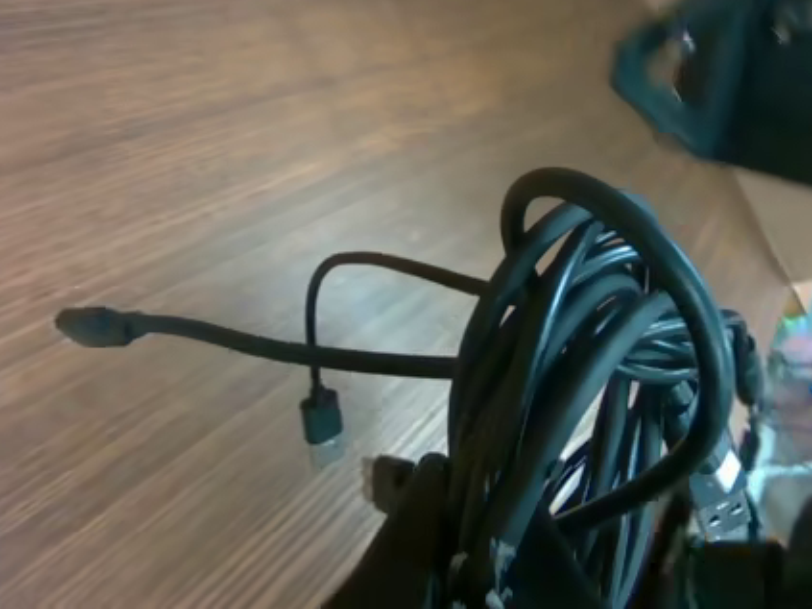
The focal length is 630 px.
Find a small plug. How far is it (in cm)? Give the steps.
Location: (317, 406)
Endpoints: (317, 389), (328, 463)
Size in the image = √((328 − 317)² + (463 − 389)²) = 75 px
Physical size ≈ 3.6 cm
Distance from the camera = focal length × physical size ÷ size in the image = 630 × 3.6 ÷ 75 = 30.2 cm
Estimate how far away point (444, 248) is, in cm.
40.6
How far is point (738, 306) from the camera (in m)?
0.711
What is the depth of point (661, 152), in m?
0.686
